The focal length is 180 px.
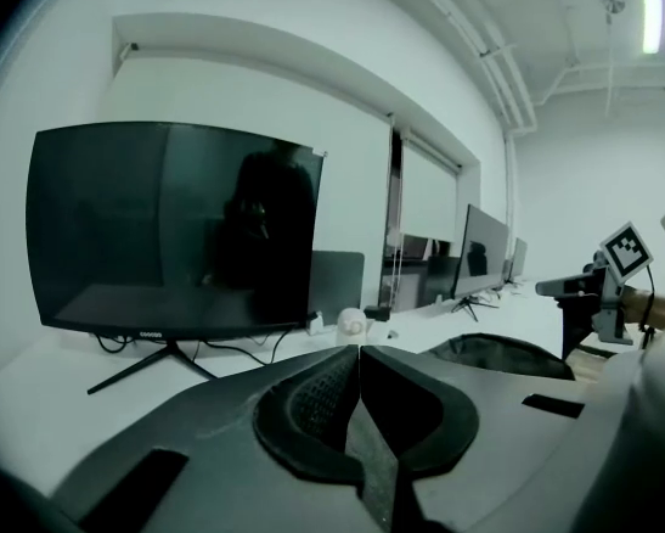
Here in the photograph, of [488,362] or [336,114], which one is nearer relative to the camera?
[488,362]

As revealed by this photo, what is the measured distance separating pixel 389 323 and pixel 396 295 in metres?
0.630

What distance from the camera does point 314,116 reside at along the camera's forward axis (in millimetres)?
611

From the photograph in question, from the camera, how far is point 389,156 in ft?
2.664

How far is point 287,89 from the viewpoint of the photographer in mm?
539

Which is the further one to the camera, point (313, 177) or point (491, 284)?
point (491, 284)

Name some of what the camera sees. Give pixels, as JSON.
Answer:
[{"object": "dark webbing strap", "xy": [375, 481]}]

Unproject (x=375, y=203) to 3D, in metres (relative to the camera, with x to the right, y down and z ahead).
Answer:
(0.196, -0.294, 0.814)

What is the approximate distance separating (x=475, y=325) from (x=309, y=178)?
2.548ft

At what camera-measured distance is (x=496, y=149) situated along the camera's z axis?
1265mm

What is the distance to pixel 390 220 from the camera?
0.983 meters

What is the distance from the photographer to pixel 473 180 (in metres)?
1.104

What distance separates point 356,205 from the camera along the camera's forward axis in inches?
30.27

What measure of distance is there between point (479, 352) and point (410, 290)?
95.8 centimetres

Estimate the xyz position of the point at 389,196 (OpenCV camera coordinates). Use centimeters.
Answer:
(28.6, -35.5, 86.2)

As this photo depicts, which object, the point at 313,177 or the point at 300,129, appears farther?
the point at 300,129

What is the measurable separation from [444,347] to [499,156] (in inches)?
88.59

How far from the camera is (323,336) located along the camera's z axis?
1.781ft
